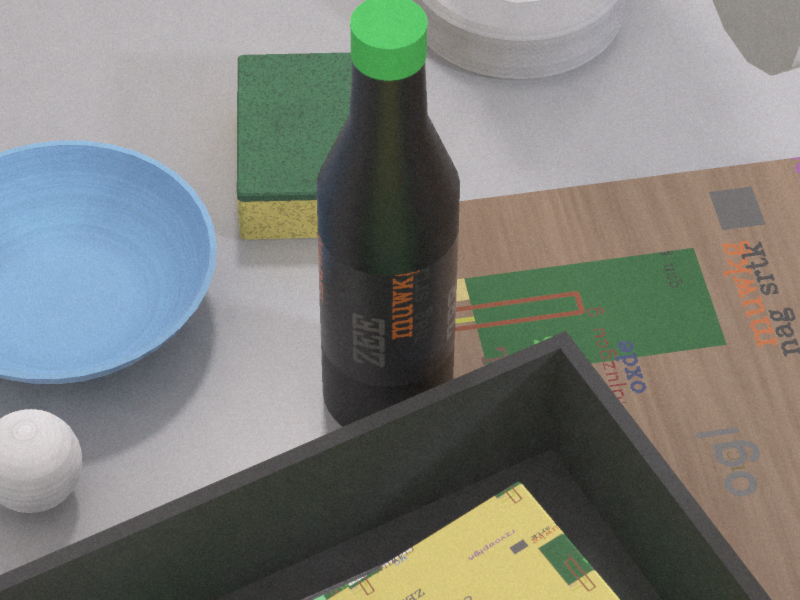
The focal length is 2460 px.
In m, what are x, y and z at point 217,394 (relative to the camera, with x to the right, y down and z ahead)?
(-0.084, 0.043, 1.130)

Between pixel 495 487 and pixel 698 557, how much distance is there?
0.12m

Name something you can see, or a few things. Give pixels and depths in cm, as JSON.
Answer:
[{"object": "bowl", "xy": [95, 259], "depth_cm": 117.7}, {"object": "ball", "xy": [37, 461], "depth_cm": 105.5}]

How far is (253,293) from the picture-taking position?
3.836ft

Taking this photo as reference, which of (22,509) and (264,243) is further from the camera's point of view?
(264,243)

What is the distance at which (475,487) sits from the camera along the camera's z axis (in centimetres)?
109.1

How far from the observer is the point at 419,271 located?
3.366 feet

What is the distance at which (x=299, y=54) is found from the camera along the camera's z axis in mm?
1225

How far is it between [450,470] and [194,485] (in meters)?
0.12

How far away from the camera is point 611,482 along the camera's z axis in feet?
3.46

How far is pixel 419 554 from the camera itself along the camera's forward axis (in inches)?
36.25

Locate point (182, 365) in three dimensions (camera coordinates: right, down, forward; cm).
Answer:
(-10.1, 3.0, 114.1)

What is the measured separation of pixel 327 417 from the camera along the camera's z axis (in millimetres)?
1122

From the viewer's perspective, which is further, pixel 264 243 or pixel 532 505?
pixel 264 243

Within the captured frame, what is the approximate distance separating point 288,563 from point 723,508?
0.19 metres

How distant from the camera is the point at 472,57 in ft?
4.11

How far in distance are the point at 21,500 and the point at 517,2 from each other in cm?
37.6

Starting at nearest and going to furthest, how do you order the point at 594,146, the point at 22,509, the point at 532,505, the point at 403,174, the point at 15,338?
the point at 532,505 → the point at 403,174 → the point at 22,509 → the point at 15,338 → the point at 594,146
